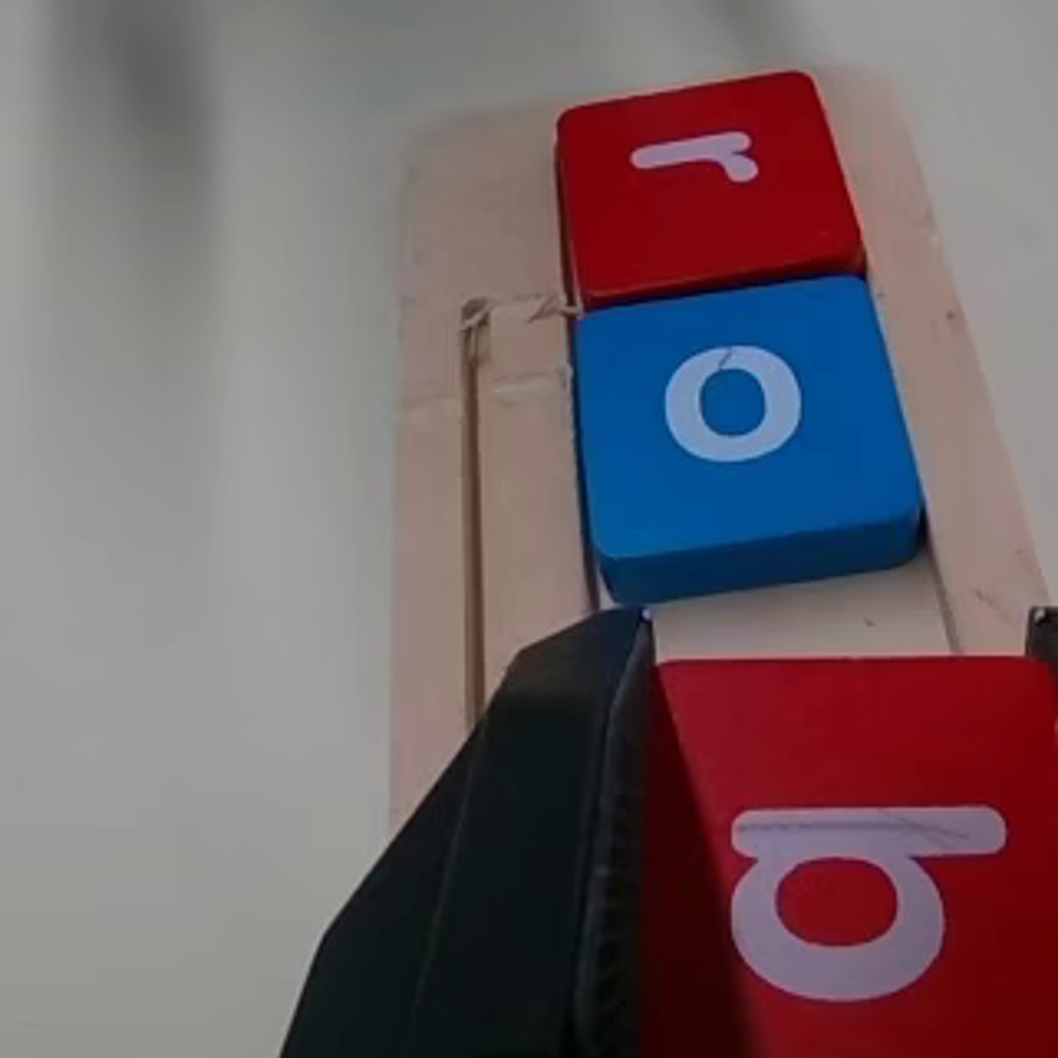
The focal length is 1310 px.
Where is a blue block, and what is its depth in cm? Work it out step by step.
Location: (743, 430)
Endpoints: (583, 461), (899, 416)
Apparent size = √((899 − 583)² + (461 − 416)²) = 319 px
Physical size ≈ 3.2 cm
Distance = focal length × physical size / apparent size = 1310 × 3.2 / 319 = 13.1 cm
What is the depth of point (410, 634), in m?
0.133
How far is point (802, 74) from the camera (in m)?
0.160
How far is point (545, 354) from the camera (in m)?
0.147
